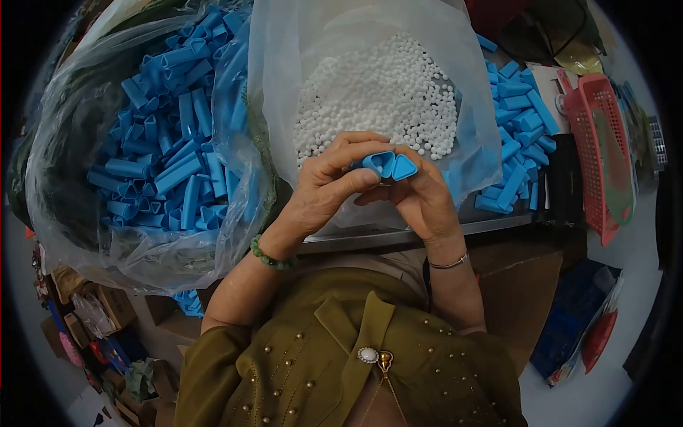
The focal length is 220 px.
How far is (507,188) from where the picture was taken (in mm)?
306

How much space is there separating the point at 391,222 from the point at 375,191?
0.113m

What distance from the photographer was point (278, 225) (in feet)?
0.766

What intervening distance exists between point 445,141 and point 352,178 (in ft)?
0.718

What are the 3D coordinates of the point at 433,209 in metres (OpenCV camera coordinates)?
(0.097, -0.011, 0.210)

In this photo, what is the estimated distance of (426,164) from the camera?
218 millimetres

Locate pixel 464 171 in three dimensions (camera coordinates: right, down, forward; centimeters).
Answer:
(19.0, -7.5, 28.8)

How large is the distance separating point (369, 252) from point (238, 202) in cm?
25.5

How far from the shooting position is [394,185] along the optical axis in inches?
10.42

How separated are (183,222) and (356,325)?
0.972 feet

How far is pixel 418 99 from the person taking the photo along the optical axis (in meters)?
0.308

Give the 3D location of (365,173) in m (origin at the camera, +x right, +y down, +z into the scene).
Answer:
(0.025, -0.045, 0.207)

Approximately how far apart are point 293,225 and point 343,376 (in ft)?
0.515

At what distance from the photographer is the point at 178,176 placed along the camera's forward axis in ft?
0.942

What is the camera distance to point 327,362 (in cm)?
16.7

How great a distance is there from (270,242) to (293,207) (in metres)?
0.051

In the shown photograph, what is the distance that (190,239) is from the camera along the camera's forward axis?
0.906ft

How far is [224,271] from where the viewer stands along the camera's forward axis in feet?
0.982
